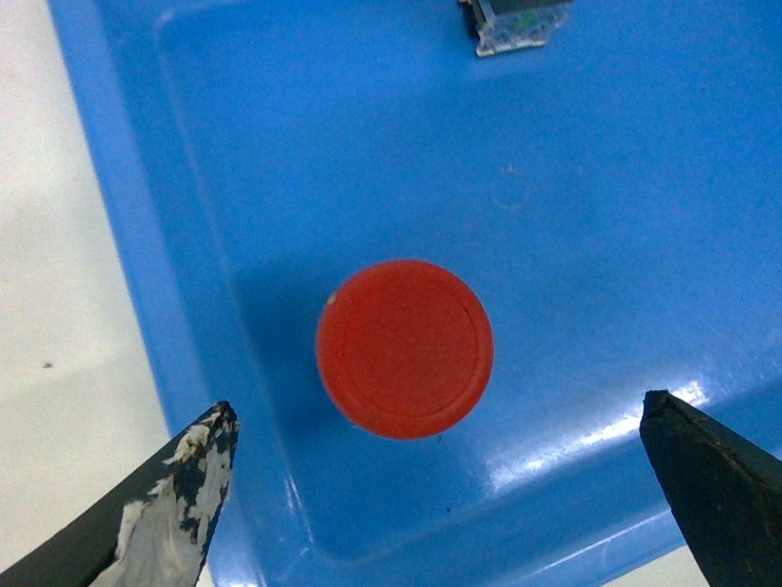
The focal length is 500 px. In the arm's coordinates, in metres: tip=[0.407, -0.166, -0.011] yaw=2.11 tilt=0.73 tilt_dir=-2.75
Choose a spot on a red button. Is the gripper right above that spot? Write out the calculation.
Red button: pixel (403, 349)
Spot straight below the gripper: (440, 417)
Error right in the picture ≈ -0.007 m
Error up in the picture ≈ 0.014 m
Picture right, in the arm's axes = (cos(yaw), sin(yaw)) = (cos(2.11), sin(2.11)) = (-0.513, 0.858)
Picture up, in the arm's axes = (-sin(yaw), cos(yaw)) = (-0.858, -0.513)
Move = error right × picture right + error up × picture up = -0.007 × (-0.513, 0.858) + 0.014 × (-0.858, -0.513) = (-0.008, -0.013) m
Goal = tip + move = (0.407, -0.166) + (-0.008, -0.013) = (0.399, -0.179) m
Length of the move = √((-0.008)² + (-0.013)²) = 0.015 m
Lined up (within 0.02 m)? 0.015 < 0.02, so yes
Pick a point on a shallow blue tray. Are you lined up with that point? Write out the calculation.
Shallow blue tray: pixel (611, 220)
Spot straight below the gripper: (440, 417)
Error right in the picture ≈ 0.089 m
Error up in the picture ≈ 0.074 m
Picture right, in the arm's axes = (cos(yaw), sin(yaw)) = (cos(2.11), sin(2.11)) = (-0.513, 0.858)
Picture up, in the arm's axes = (-sin(yaw), cos(yaw)) = (-0.858, -0.513)
Move = error right × picture right + error up × picture up = 0.089 × (-0.513, 0.858) + 0.074 × (-0.858, -0.513) = (-0.109, 0.038) m
Goal = tip + move = (0.407, -0.166) + (-0.109, 0.038) = (0.298, -0.128) m
Length of the move = √((-0.109)² + 0.038²) = 0.115 m
Lined up (within 0.02 m)? 0.115 ≥ 0.02, so no
